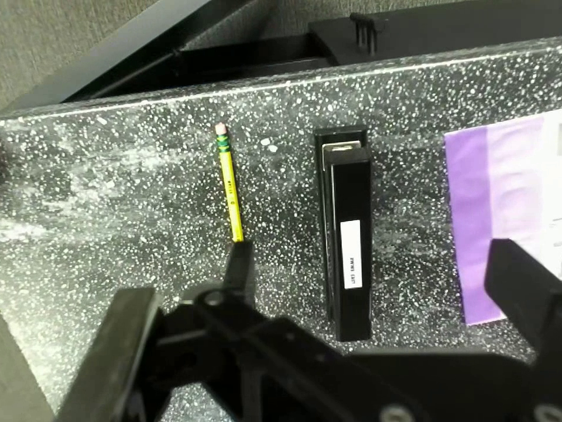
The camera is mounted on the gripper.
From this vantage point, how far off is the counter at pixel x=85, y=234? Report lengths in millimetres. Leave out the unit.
345
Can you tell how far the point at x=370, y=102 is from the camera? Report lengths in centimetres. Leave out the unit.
29.2
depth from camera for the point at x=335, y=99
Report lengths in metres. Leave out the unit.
0.292
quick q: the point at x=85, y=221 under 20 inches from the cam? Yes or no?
Yes
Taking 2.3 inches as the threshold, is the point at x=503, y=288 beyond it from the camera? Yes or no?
Yes
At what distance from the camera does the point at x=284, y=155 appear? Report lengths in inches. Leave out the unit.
12.2
